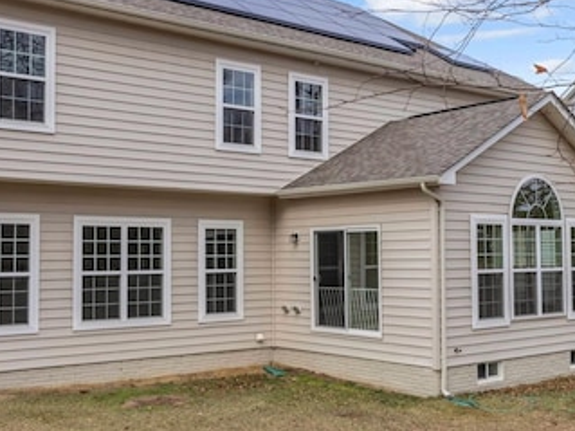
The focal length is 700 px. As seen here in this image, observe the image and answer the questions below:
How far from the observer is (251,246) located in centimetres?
1241

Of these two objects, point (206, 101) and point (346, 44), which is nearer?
point (206, 101)

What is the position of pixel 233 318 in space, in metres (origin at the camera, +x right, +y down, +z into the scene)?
(-0.94, 1.77, 12.07)

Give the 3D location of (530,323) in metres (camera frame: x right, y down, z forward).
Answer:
(3.88, 1.74, 11.58)

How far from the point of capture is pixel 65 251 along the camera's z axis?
33.6 feet

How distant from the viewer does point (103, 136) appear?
1016 centimetres

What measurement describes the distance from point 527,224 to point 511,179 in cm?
82

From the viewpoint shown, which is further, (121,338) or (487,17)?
(121,338)

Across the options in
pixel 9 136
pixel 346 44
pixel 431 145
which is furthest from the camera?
pixel 346 44

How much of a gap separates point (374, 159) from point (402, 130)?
54.5 inches

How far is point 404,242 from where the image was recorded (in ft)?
34.6

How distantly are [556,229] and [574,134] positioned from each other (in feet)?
5.26

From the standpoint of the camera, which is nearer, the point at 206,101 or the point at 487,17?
the point at 487,17

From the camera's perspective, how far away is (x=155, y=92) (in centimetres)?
1074

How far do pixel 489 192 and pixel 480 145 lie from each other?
86 cm

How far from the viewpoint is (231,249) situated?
1221 centimetres

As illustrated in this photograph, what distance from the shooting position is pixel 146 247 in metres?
11.1

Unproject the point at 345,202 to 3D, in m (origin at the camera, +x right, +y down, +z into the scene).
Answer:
(0.92, -0.20, 11.47)

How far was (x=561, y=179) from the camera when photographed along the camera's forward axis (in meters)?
12.2

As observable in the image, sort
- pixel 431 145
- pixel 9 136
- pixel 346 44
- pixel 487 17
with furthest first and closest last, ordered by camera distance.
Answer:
pixel 346 44 > pixel 431 145 > pixel 9 136 > pixel 487 17

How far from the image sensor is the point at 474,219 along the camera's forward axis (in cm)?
1071

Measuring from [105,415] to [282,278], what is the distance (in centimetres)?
467

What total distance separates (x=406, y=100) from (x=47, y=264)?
771 centimetres
